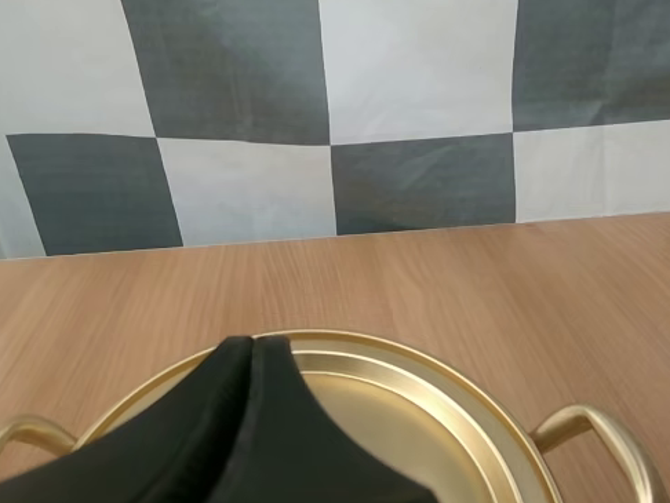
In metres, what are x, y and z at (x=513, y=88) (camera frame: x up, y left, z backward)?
(0.134, -0.146, -0.438)

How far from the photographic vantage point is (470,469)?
19.9 centimetres

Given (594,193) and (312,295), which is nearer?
(312,295)

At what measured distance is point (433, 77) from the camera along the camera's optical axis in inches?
16.93

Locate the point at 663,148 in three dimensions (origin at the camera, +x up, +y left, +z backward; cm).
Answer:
(8.9, -28.1, -46.1)

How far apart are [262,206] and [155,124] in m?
0.116

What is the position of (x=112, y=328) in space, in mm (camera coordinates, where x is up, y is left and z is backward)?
(-53, 154, -367)

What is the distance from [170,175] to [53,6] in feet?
0.539

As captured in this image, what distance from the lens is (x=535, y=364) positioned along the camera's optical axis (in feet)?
1.057

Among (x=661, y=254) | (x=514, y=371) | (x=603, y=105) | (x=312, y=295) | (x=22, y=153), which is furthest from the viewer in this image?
(x=22, y=153)

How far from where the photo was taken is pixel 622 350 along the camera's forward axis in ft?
1.082

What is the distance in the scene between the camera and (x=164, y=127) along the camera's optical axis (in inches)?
17.73

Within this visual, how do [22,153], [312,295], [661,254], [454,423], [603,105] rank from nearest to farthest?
[454,423]
[312,295]
[661,254]
[603,105]
[22,153]

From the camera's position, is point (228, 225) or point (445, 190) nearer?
point (445, 190)

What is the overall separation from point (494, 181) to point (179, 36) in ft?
0.934

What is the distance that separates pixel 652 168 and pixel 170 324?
0.418 m

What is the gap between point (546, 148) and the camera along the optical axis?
0.457 meters

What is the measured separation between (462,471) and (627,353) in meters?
0.182

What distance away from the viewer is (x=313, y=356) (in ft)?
0.786

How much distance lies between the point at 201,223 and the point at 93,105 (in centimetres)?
14.1

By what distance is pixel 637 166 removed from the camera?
466mm

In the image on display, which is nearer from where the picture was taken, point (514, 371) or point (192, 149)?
point (514, 371)

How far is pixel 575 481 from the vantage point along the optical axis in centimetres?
25.7
